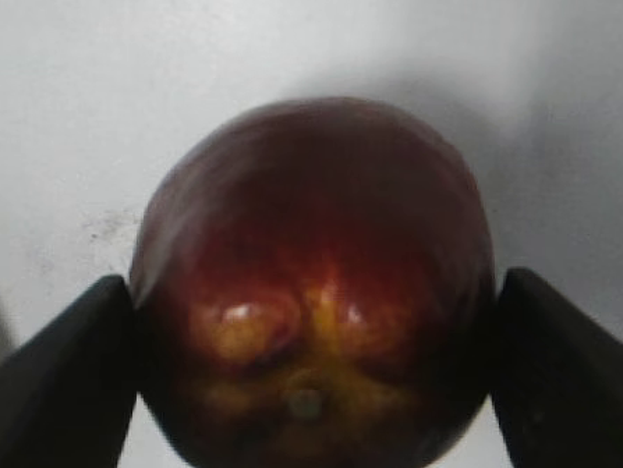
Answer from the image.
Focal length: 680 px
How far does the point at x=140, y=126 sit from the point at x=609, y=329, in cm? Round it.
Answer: Approximately 15 centimetres
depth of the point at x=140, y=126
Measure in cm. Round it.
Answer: Approximately 19 centimetres
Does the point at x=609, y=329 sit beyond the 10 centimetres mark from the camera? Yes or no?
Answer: Yes
